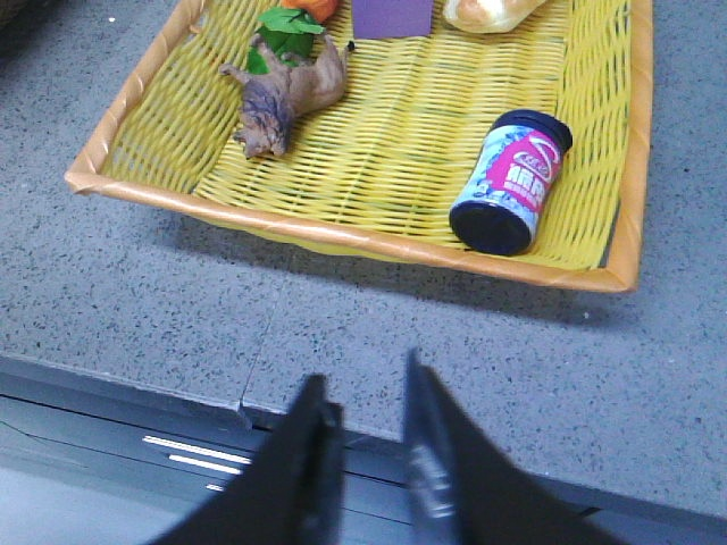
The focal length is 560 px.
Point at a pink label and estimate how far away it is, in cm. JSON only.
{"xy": [526, 167], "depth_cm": 31.0}
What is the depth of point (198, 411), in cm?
30.4
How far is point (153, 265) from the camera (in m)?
0.341
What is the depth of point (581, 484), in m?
0.271
